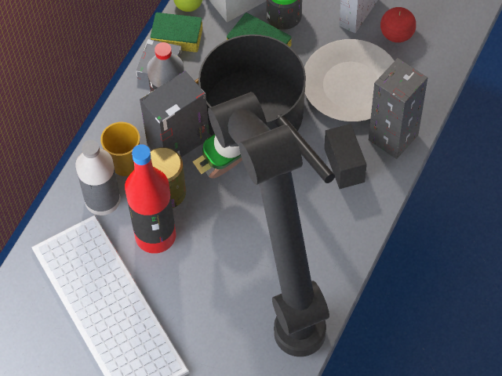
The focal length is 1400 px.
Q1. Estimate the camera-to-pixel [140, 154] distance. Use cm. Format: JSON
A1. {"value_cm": 231}

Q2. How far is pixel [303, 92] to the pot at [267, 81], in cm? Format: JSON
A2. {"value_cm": 16}

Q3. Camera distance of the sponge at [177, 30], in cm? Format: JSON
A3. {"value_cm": 275}

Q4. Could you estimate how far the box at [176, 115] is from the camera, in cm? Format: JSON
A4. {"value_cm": 252}

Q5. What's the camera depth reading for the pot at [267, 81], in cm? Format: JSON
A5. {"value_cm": 273}

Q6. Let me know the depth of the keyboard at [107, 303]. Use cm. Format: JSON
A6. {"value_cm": 249}

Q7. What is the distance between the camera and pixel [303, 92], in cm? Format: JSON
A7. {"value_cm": 259}

